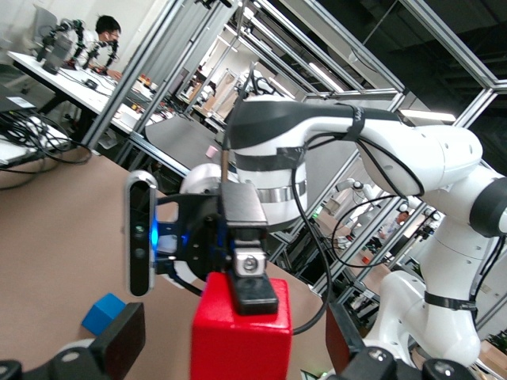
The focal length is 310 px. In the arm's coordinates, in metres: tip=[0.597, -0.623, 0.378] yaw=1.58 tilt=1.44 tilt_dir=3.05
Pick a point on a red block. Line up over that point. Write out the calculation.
Red block: pixel (240, 336)
Spot straight below the gripper: (196, 359)
Error right in the image ≈ 0.014 m
Error up in the image ≈ 0.006 m
Image right, in the arm's axes = (cos(yaw), sin(yaw)) = (cos(1.58), sin(1.58)) = (-0.009, 1.000)
Image up, in the arm's axes = (-sin(yaw), cos(yaw)) = (-1.000, -0.009)
Move = error right · image right + error up · image up = 0.014 · (-0.009, 1.000) + 0.006 · (-1.000, -0.009) = (-0.006, 0.014) m
Target = tip + move = (0.597, -0.623) + (-0.006, 0.014) = (0.591, -0.609) m
Distance to move = √((-0.006)² + 0.014²) = 0.015 m
Already lined up (within 0.02 m)? 0.015 < 0.02, so yes
